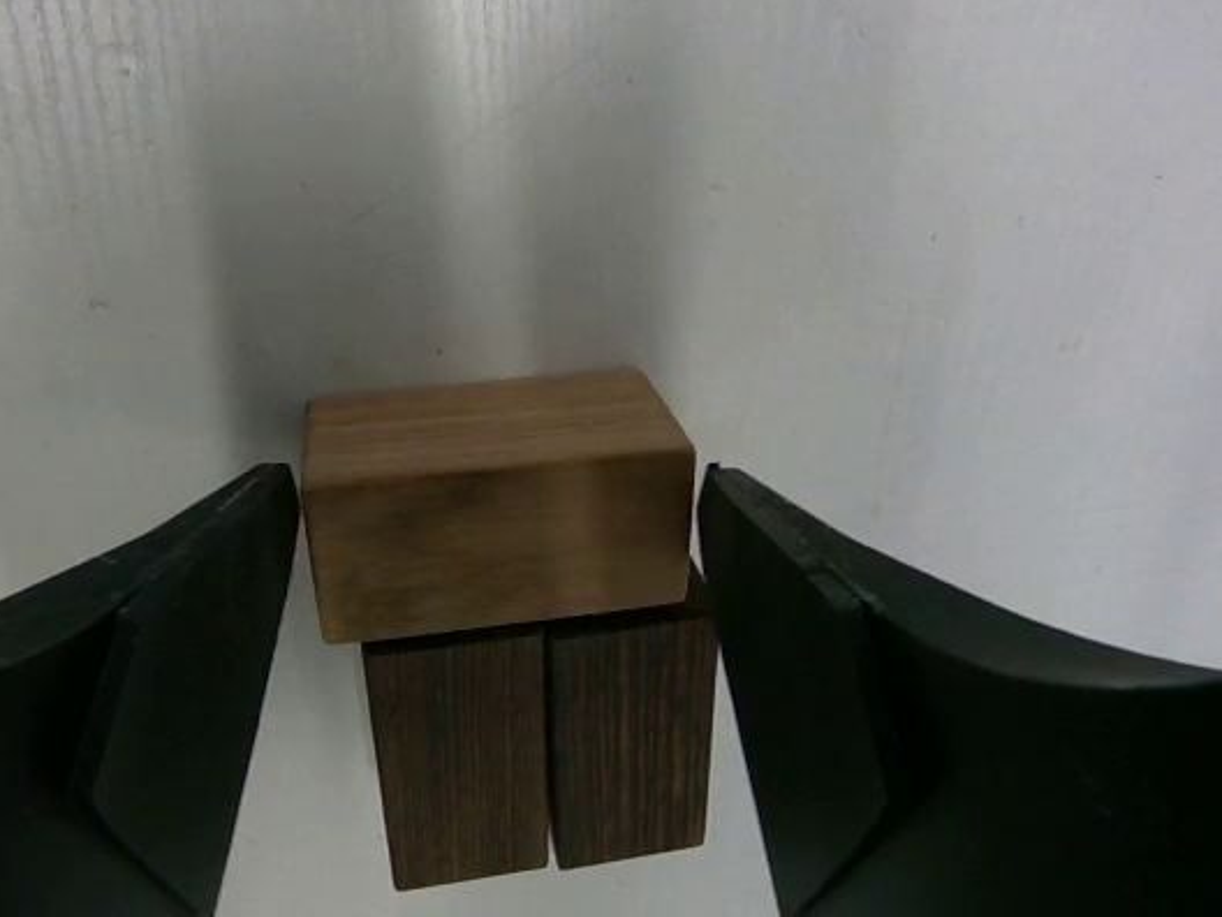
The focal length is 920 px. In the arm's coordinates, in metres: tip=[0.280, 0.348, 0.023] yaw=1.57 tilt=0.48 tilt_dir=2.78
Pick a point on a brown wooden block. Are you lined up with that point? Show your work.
Brown wooden block: pixel (508, 501)
Spot straight below the gripper: (492, 485)
Offset right in the picture ≈ 0.000 m
Offset up in the picture ≈ 0.004 m
Picture right, in the arm's axes = (cos(yaw), sin(yaw)) = (cos(1.57), sin(1.57)) = (0.001, 1.000)
Picture up, in the arm's axes = (-sin(yaw), cos(yaw)) = (-1.000, 0.001)
Move = offset right * picture right + offset up * picture up = 0.000 * (0.001, 1.000) + 0.004 * (-1.000, 0.001) = (-0.004, 0.000) m
Goal = tip + move = (0.280, 0.348) + (-0.004, 0.000) = (0.276, 0.348) m
Length of the move = sqrt((-0.004)^2 + 0.000^2) = 0.004 m
Lined up (within 0.02 m)? 0.004 < 0.02, so yes
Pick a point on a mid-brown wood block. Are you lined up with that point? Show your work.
Mid-brown wood block: pixel (630, 675)
Spot straight below the gripper: (492, 485)
Offset right in the picture ≈ 0.021 m
Offset up in the picture ≈ -0.033 m
Picture right, in the arm's axes = (cos(yaw), sin(yaw)) = (cos(1.57), sin(1.57)) = (0.001, 1.000)
Picture up, in the arm's axes = (-sin(yaw), cos(yaw)) = (-1.000, 0.001)
Move = offset right * picture right + offset up * picture up = 0.021 * (0.001, 1.000) + (-0.033) * (-1.000, 0.001) = (0.033, 0.021) m
Goal = tip + move = (0.280, 0.348) + (0.033, 0.021) = (0.313, 0.369) m
Length of the move = sqrt(0.033^2 + 0.021^2) = 0.039 m
Lined up (within 0.02 m)? 0.039 >= 0.02, so no
